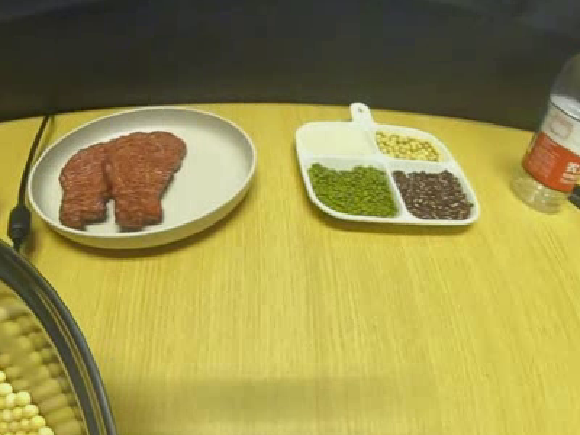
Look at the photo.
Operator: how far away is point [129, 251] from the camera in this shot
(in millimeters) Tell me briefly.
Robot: It's roughly 352mm from the lens.
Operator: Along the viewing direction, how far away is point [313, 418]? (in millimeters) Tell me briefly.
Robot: 256mm or so.
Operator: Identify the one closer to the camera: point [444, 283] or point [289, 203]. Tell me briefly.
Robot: Closer: point [444, 283]
